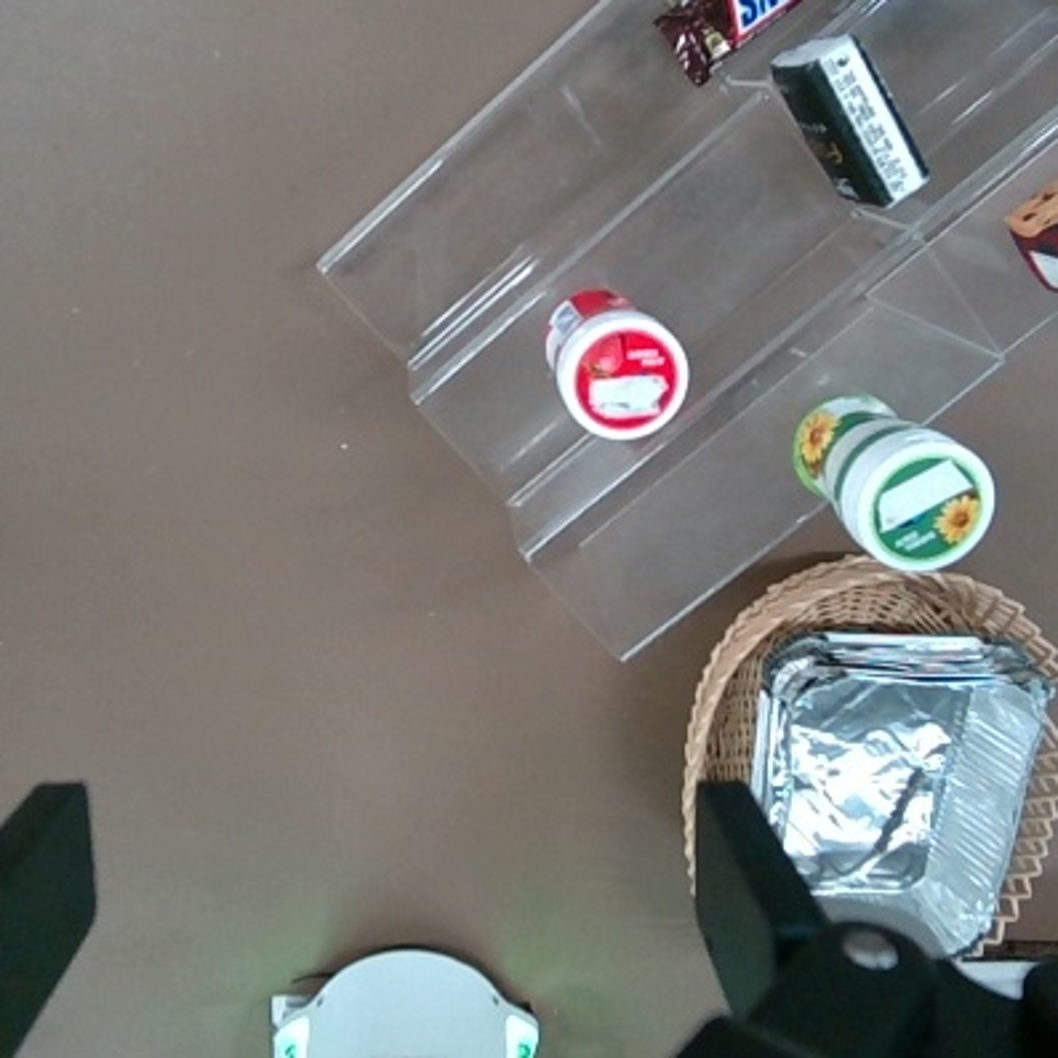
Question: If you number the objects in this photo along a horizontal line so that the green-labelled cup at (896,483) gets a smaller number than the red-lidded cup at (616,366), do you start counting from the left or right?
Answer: right

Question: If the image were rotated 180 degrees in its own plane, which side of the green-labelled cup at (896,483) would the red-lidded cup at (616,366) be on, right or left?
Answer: right

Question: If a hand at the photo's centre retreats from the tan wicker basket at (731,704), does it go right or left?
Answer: left

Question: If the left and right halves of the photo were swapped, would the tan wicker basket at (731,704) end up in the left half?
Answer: yes

